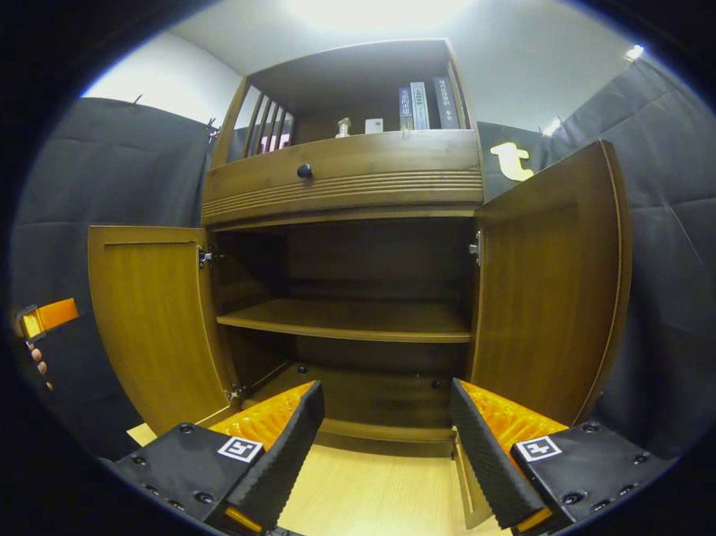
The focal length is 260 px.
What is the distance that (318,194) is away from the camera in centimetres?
40.8

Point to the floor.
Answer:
[378,495]

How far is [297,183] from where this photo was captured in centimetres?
41.9

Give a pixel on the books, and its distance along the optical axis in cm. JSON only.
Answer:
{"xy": [422, 106], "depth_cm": 46.5}

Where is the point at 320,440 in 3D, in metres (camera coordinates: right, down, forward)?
(-0.119, 0.522, 0.535)

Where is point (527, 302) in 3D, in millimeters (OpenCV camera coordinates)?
(147, 34, 186)

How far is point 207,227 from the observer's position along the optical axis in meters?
0.487

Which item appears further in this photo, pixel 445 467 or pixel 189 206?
pixel 189 206

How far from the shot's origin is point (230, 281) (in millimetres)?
575

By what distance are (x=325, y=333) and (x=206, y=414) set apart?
39.5cm

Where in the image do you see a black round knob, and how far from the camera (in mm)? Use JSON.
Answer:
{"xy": [304, 171], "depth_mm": 397}

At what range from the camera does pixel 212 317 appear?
50.2 cm

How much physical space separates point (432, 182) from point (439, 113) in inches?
11.16

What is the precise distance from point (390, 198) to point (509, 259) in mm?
211

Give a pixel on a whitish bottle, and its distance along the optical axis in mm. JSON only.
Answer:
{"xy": [343, 128], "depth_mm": 619}

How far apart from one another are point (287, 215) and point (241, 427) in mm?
395

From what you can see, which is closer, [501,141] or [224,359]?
[224,359]

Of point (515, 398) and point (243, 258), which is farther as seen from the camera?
point (243, 258)

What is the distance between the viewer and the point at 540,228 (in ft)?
0.518

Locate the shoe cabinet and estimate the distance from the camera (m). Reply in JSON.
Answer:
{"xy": [354, 184], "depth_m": 0.390}

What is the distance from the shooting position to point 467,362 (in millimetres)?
407

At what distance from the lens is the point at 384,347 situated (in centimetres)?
78.2
